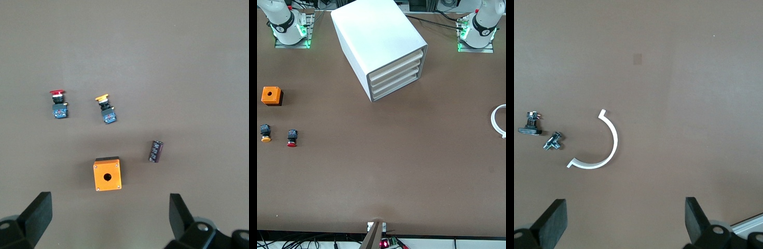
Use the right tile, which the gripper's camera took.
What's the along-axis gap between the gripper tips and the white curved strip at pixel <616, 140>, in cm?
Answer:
40.5 cm
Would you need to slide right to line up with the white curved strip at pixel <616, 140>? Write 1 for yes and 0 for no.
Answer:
0
